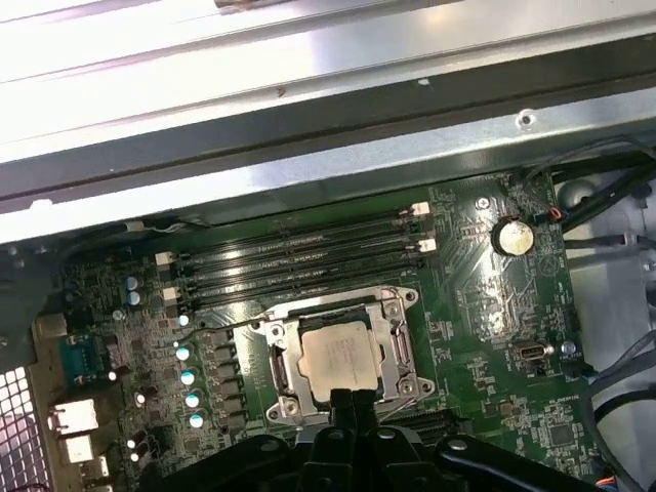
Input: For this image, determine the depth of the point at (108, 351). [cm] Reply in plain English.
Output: From the viewpoint of this photo, the point at (108, 351) is 24.9 cm away.
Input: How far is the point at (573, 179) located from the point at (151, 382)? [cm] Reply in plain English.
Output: Going straight from the point at (573, 179) to the point at (151, 382) covers 29.3 cm.
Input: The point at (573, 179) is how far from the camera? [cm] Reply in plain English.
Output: The point at (573, 179) has a depth from the camera of 25.5 cm.
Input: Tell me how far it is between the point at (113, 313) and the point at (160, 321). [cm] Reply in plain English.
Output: The point at (160, 321) lies at a distance from the point at (113, 313) of about 3.0 cm.
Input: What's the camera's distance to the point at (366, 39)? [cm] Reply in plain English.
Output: The depth at the point at (366, 39) is 26.6 cm.
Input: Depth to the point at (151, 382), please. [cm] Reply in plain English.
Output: The distance from the camera to the point at (151, 382) comes out to 24.8 cm.
